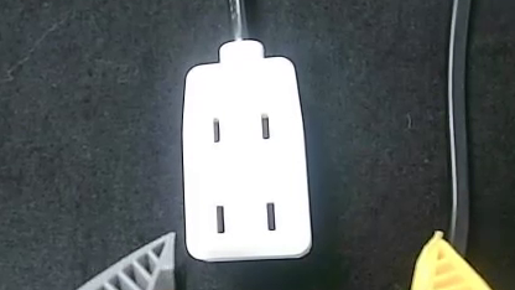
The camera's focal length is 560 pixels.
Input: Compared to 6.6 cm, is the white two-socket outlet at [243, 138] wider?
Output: no
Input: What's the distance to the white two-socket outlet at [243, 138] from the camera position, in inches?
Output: 5.2 in or so.
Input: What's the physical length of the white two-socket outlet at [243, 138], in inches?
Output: I'd say 2.2 in.
